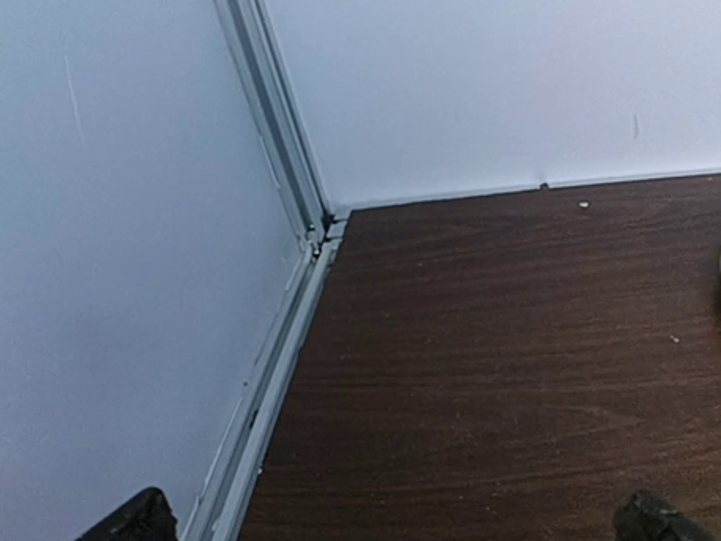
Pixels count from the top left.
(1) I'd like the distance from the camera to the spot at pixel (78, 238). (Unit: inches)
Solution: 9.4
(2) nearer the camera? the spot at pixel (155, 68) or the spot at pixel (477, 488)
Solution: spot at pixel (477, 488)
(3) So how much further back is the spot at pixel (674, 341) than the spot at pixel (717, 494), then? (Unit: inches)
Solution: 3.1
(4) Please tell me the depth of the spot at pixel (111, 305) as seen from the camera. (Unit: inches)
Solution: 10.2
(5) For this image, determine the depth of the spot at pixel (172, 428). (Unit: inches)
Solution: 11.3
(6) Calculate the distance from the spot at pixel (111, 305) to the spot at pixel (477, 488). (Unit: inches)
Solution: 8.1
